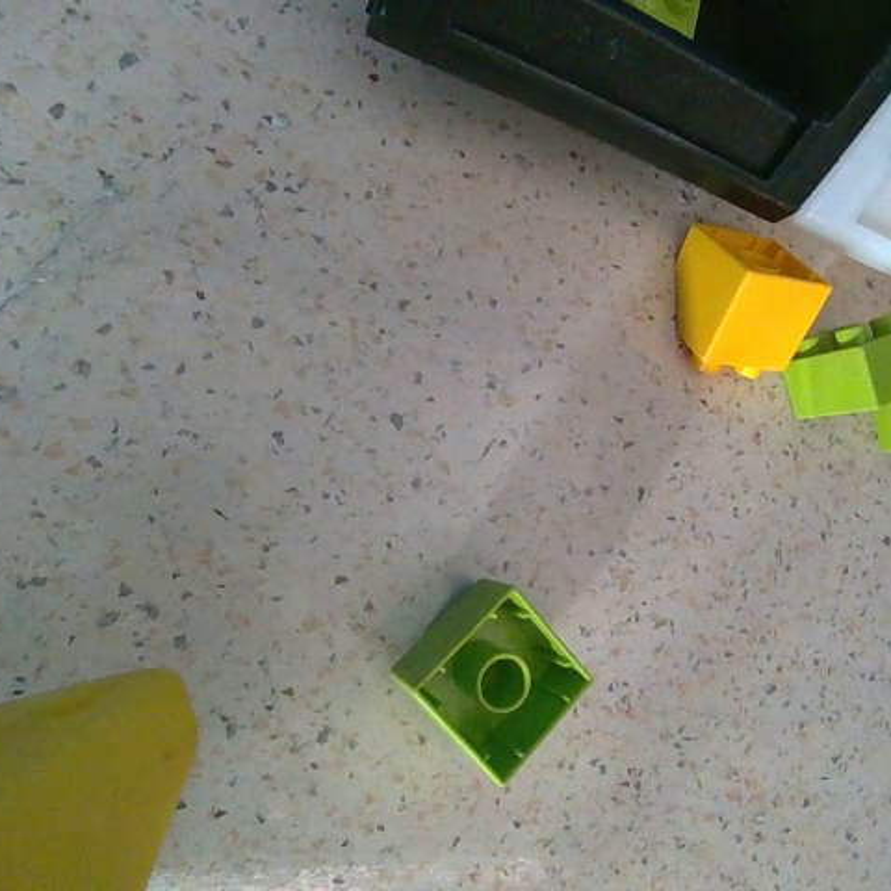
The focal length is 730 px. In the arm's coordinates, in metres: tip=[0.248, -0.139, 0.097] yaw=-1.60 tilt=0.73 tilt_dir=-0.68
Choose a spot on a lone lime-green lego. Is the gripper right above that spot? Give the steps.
Lone lime-green lego: pixel (492, 680)
Going straight down, the gripper lands at: (370, 619)
Error right in the picture ≈ 0.025 m
Error up in the picture ≈ -0.014 m
Picture right, in the arm's axes = (cos(yaw), sin(yaw)) = (cos(-1.60), sin(-1.60)) = (-0.029, -1.000)
Picture up, in the arm's axes = (-sin(yaw), cos(yaw)) = (1.000, -0.029)
Move = error right × picture right + error up × picture up = 0.025 × (-0.029, -1.000) + (-0.014) × (1.000, -0.029) = (-0.015, -0.025) m
Target = tip + move = (0.248, -0.139) + (-0.015, -0.025) = (0.233, -0.164) m
Distance to move = √((-0.015)² + (-0.025)²) = 0.029 m
Lined up (within 0.02 m)? 0.029 ≥ 0.02, so no
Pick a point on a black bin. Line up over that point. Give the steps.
Black bin: pixel (574, 84)
Going straight down, the gripper lands at: (370, 619)
Error right in the picture ≈ 0.035 m
Error up in the picture ≈ 0.123 m
Picture right, in the arm's axes = (cos(yaw), sin(yaw)) = (cos(-1.60), sin(-1.60)) = (-0.029, -1.000)
Picture up, in the arm's axes = (-sin(yaw), cos(yaw)) = (1.000, -0.029)
Move = error right × picture right + error up × picture up = 0.035 × (-0.029, -1.000) + 0.123 × (1.000, -0.029) = (0.122, -0.039) m
Target = tip + move = (0.248, -0.139) + (0.122, -0.039) = (0.370, -0.178) m
Distance to move = √(0.122² + (-0.039)²) = 0.128 m
Lined up before the move (within 0.02 m)? 0.128 ≥ 0.02, so no
